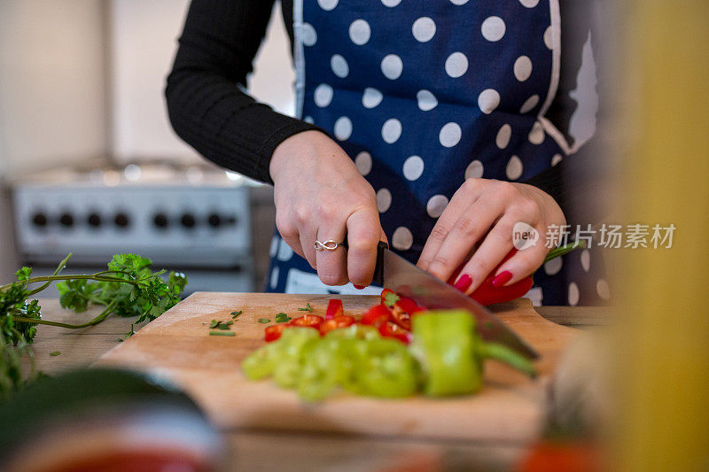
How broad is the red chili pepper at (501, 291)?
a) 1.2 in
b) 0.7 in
a
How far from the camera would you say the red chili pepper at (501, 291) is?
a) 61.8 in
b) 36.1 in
b
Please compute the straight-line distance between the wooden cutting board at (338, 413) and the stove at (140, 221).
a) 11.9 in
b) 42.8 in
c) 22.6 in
b
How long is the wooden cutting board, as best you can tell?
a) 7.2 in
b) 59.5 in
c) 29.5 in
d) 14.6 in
d
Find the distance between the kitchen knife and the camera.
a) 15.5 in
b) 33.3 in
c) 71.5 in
b
